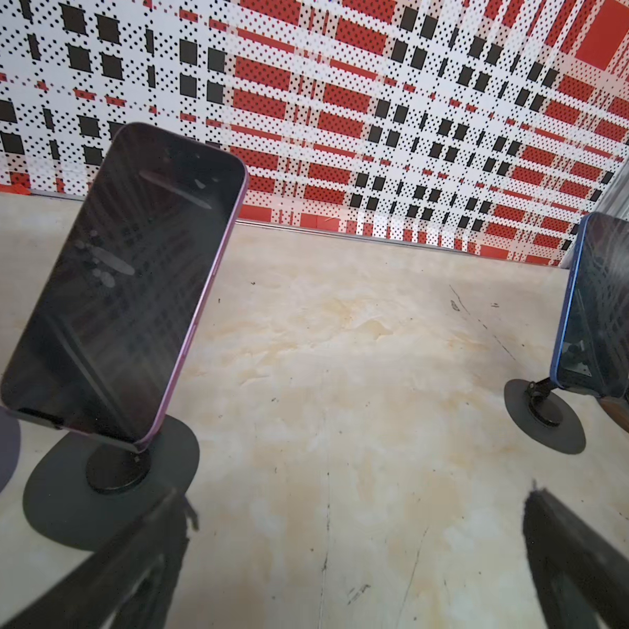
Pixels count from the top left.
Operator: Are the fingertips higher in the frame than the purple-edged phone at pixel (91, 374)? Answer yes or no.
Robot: no
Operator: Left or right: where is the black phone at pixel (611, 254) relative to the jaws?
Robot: right
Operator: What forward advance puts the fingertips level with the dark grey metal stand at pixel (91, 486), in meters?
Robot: around 0.078 m
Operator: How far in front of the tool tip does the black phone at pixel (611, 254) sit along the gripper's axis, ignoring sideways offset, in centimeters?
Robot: around 23.4 cm
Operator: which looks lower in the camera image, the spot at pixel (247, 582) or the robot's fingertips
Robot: the spot at pixel (247, 582)
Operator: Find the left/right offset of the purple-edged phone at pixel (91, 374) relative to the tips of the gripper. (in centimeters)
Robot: left: 12.2 cm
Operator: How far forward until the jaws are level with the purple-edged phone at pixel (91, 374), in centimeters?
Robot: around 7.6 cm
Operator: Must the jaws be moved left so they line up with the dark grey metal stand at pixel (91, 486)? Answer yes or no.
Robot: yes
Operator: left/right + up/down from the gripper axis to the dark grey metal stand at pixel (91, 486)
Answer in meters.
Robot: left: 0.148 m, down: 0.085 m
